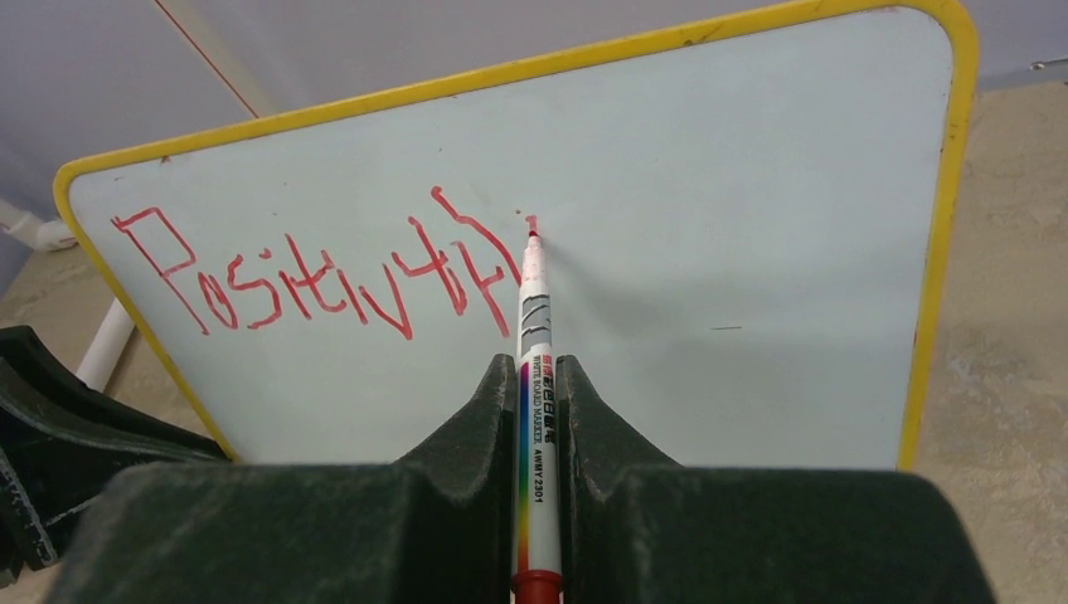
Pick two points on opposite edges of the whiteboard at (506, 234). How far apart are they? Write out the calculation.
True size ~ 36.8 cm
Opposite edges: (77, 234), (947, 234)
Size in pixels = 947 - 77 = 870 px
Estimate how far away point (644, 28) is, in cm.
47.9
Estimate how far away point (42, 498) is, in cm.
24.7
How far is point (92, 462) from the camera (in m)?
0.256
